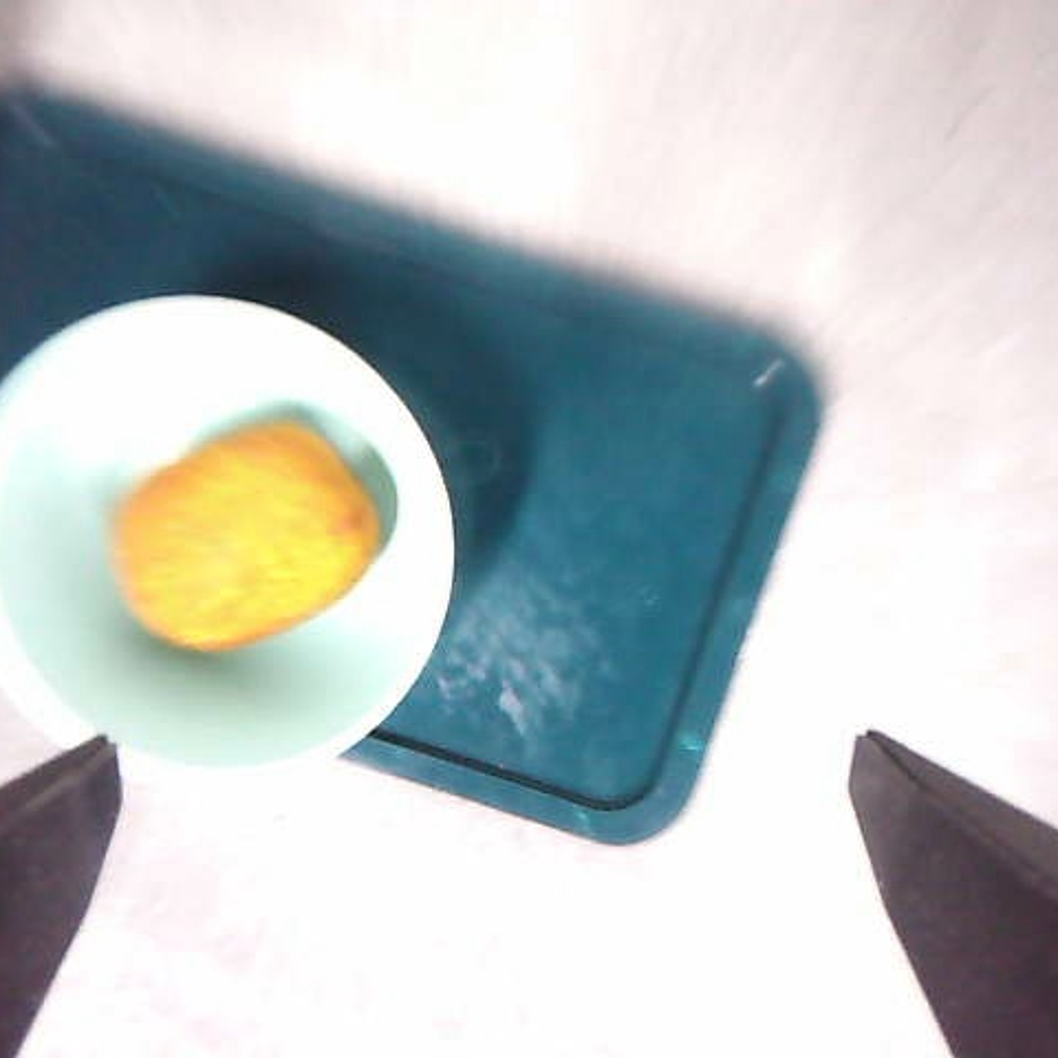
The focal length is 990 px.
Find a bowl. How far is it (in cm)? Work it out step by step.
Position in the image: (155, 375)
Endpoints: (196, 296), (205, 767)
Size in pixels = √((205 − 196)² + (767 − 296)²) = 471 px
Actual size ≈ 11.8 cm
Distance from the camera = focal length × actual size ÷ size in pixels = 990 × 11.8 ÷ 471 = 24.8 cm
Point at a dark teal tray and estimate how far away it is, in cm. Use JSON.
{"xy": [622, 435], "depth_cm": 29.3}
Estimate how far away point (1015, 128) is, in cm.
28.4
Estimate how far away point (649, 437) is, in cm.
29.3
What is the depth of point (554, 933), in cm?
31.4
